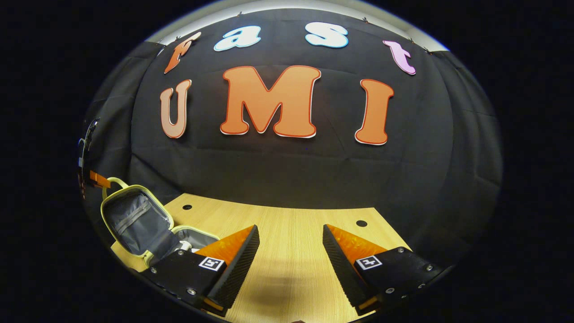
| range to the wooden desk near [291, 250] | 37 centimetres |
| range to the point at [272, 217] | 54 centimetres |
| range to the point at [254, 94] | 40 centimetres |
